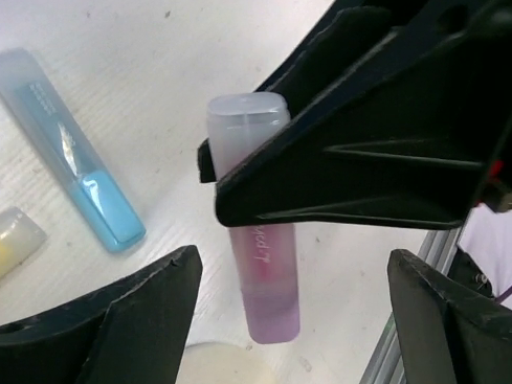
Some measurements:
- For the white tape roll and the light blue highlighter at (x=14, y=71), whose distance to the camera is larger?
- the white tape roll
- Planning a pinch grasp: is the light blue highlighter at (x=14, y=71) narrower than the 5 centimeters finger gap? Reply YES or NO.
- YES
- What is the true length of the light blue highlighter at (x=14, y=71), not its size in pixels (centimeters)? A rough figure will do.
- 12 centimeters
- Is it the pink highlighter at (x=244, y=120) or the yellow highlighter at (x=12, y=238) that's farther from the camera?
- the yellow highlighter
